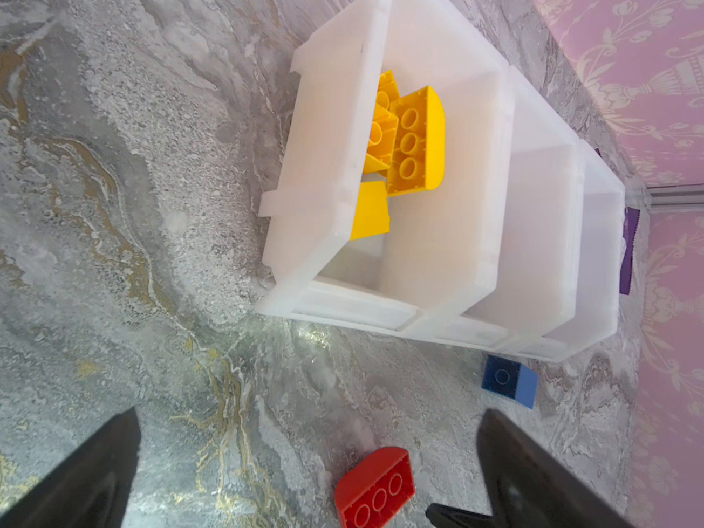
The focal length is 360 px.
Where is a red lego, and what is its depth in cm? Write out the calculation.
Position in the image: (375, 490)
Opposite edges: (342, 523), (408, 455)
Apparent size = √((408 - 342)² + (523 - 455)²) = 95 px
Real size ≈ 6.2 cm
Distance = focal length × real size / apparent size = 360 × 6.2 / 95 = 23.5 cm
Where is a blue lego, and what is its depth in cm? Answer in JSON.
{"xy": [512, 380], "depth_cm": 34.1}
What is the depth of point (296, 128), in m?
0.221
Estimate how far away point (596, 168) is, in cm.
33.1
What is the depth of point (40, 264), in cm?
15.9
